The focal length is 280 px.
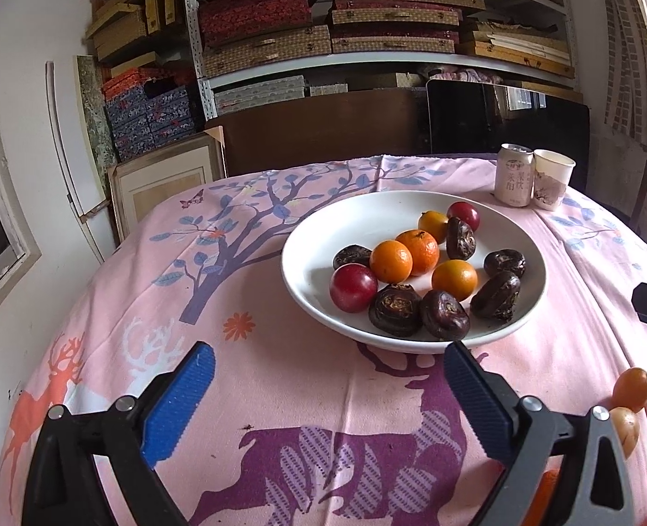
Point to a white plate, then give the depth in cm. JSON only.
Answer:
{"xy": [314, 239], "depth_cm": 30.5}

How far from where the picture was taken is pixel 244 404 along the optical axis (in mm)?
178

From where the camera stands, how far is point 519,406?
6.1cm

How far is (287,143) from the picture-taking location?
1099 mm

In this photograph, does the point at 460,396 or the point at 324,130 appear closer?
the point at 460,396

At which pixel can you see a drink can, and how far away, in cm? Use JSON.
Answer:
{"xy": [513, 180], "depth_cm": 34.0}

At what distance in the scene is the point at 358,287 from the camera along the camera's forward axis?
0.689ft

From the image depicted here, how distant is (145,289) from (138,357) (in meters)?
0.110

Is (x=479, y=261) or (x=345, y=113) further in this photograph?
(x=345, y=113)

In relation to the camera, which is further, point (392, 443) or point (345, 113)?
point (345, 113)

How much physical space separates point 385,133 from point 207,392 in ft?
3.711

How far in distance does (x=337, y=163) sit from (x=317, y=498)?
1.936 feet

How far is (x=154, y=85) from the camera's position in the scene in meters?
1.051

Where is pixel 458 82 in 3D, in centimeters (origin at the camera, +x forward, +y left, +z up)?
(86.4, -53.0, 71.7)

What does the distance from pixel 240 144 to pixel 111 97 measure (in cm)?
84.9

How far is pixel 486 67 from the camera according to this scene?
2.960 ft

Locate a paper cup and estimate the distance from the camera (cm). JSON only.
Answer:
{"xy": [551, 178], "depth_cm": 30.6}

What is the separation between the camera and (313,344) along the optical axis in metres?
0.217

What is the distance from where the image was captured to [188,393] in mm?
84

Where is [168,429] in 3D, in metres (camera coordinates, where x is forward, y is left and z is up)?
(0.067, 0.048, -0.051)
